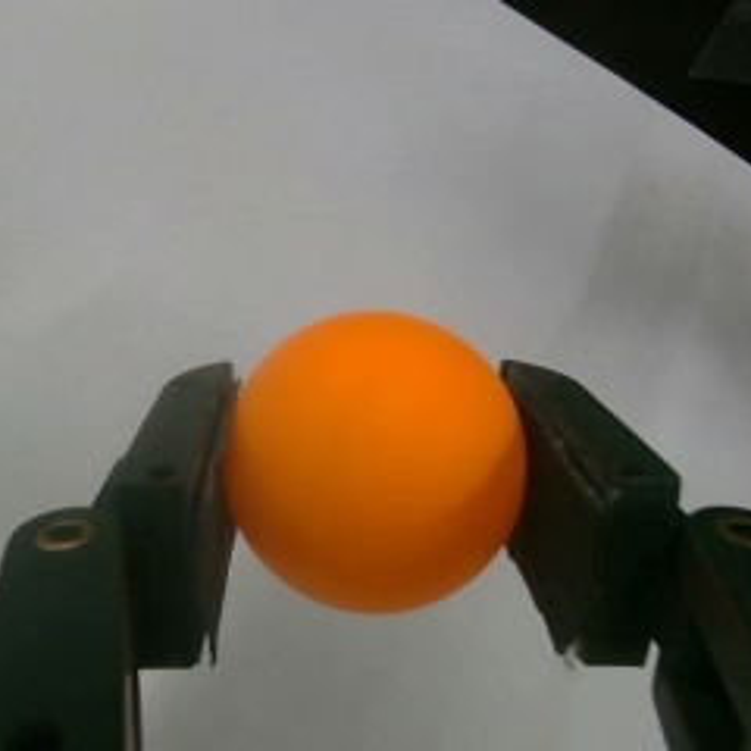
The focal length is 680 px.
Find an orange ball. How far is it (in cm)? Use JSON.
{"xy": [377, 449], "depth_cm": 6.6}
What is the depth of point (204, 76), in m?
0.273
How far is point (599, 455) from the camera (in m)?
0.070
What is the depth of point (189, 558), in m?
0.070
